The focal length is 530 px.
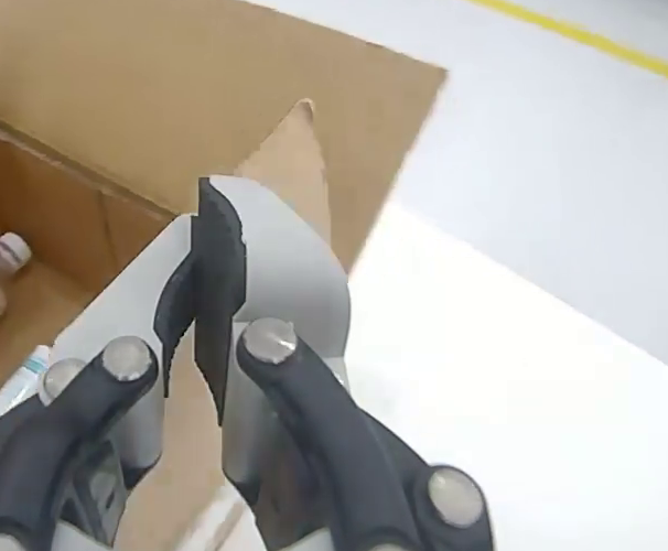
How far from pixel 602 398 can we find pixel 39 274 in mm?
455

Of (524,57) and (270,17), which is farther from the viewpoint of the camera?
(524,57)

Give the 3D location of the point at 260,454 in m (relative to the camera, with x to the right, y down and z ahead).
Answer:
(-0.013, 0.030, 0.090)

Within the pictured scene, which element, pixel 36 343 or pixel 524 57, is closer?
pixel 36 343

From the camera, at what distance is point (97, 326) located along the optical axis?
0.09 m

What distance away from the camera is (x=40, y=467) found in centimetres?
6.5

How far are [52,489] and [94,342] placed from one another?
1.12 inches

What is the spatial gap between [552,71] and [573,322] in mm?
1586

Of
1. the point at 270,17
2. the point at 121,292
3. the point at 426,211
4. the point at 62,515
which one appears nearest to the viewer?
the point at 62,515

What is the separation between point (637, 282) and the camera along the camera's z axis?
4.437 feet

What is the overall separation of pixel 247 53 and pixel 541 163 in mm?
1421

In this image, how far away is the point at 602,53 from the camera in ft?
6.34

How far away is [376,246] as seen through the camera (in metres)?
0.50

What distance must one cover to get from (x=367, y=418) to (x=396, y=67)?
8.01 inches

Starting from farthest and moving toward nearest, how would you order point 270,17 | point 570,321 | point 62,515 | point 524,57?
point 524,57 > point 570,321 > point 270,17 > point 62,515

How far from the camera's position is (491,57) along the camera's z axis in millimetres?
1824

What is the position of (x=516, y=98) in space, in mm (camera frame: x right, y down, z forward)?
(537, -530, 1703)

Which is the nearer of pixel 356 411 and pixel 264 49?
pixel 356 411

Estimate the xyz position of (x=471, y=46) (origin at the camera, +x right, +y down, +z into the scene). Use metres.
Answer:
(0.450, -0.760, 1.841)

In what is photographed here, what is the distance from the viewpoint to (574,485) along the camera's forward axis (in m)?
0.41

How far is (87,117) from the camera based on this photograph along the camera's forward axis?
0.947 ft

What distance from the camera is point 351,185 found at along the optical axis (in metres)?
0.26

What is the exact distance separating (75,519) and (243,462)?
3.1cm
